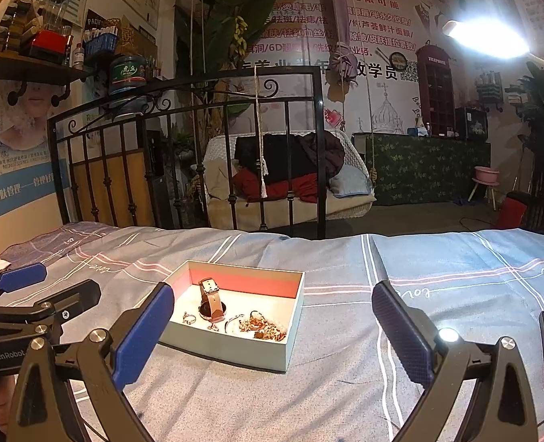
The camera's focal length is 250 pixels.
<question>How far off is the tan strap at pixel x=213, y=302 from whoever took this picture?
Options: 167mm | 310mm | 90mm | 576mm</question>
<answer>310mm</answer>
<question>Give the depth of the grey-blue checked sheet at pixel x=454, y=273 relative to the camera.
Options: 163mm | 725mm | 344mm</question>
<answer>344mm</answer>
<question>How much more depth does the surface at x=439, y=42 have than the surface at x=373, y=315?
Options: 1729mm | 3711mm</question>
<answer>1729mm</answer>
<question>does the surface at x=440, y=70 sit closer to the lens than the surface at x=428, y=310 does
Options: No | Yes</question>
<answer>No</answer>
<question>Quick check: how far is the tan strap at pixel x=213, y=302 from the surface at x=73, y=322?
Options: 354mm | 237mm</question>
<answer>237mm</answer>
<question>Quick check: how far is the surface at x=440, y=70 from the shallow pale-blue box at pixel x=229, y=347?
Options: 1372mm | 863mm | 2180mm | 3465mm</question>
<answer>3465mm</answer>
